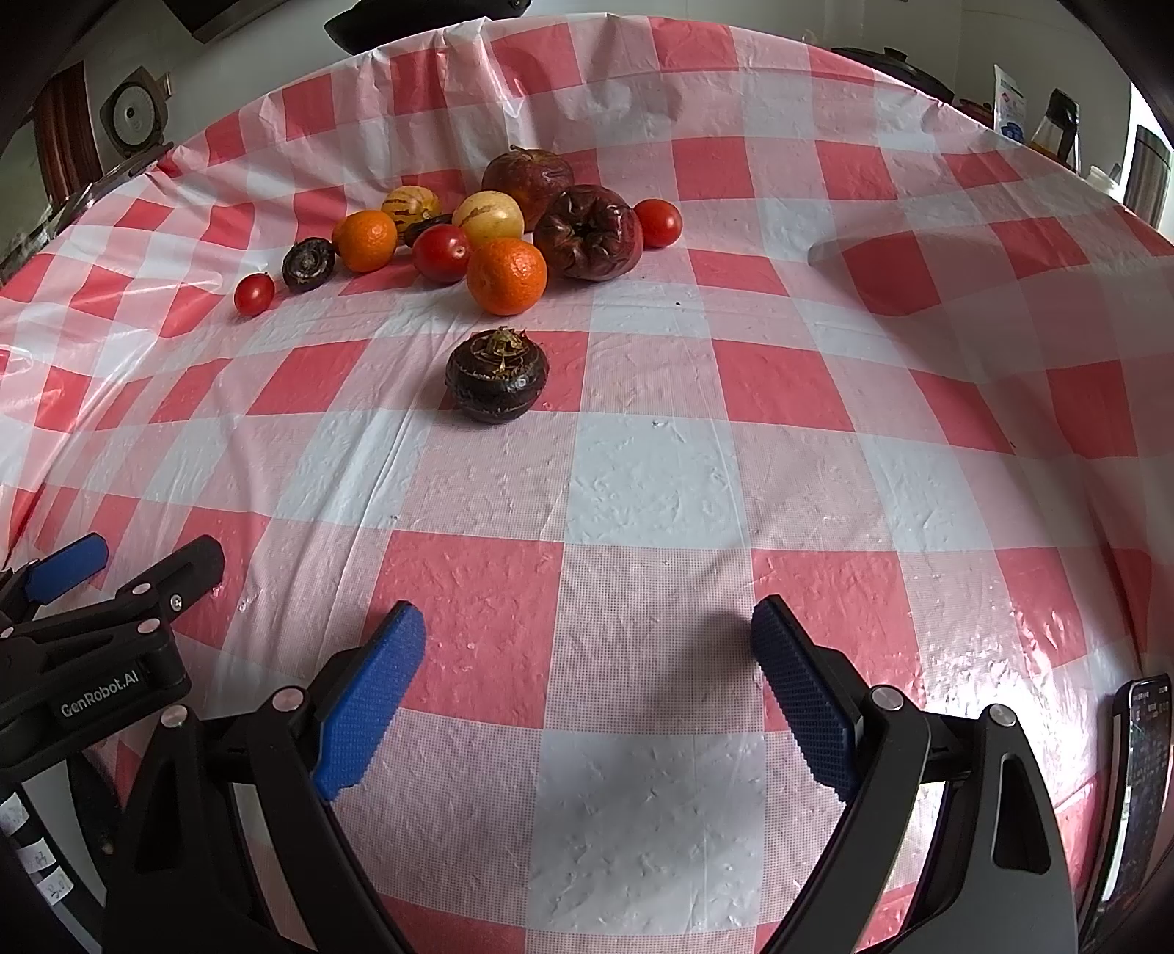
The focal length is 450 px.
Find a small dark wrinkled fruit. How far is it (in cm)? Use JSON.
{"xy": [495, 376], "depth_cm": 15.5}
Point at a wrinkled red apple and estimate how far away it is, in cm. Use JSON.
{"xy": [588, 233], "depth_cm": 19.6}
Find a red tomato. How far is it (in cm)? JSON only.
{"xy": [658, 216], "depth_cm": 24.8}
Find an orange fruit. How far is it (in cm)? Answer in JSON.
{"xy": [507, 269], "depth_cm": 18.8}
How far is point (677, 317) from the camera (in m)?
0.214
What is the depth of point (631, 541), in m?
0.137
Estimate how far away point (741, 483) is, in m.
0.150
